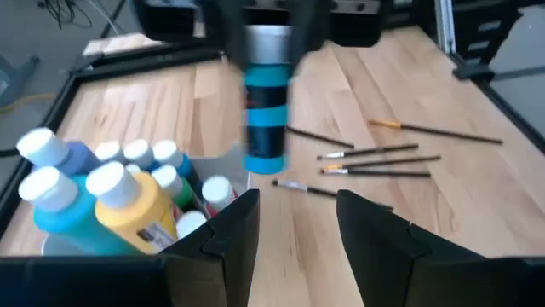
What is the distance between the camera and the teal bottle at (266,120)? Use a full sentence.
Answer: By my estimate, the teal bottle at (266,120) is 18.1 cm from the camera.
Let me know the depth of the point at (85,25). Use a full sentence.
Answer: In this image, the depth of the point at (85,25) is roughly 273.1 cm.
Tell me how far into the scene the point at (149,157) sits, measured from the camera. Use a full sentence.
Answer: The distance from the camera to the point at (149,157) comes out to 29.3 cm.
